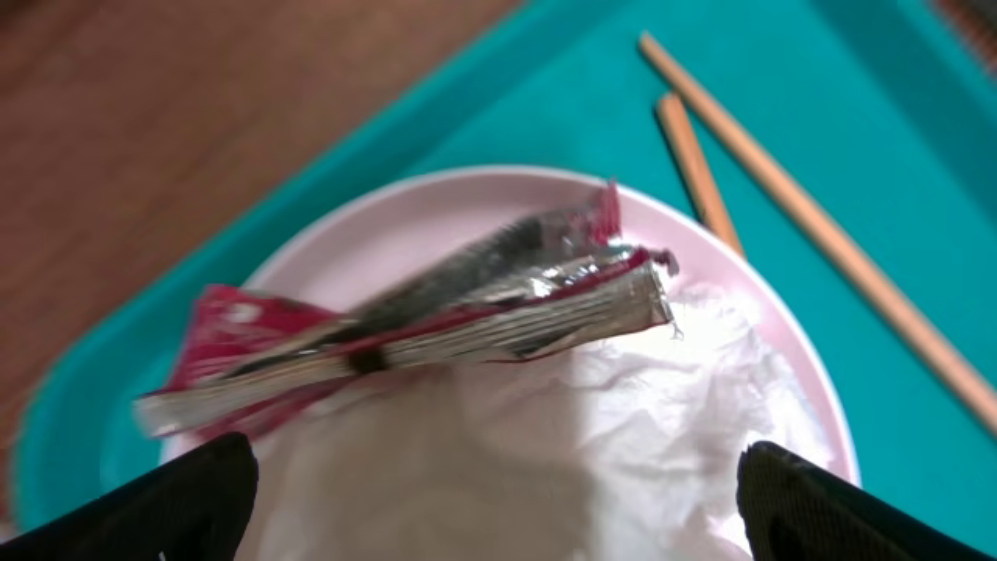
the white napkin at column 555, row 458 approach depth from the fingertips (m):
0.04
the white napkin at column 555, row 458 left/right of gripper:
right
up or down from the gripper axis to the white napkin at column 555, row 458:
down
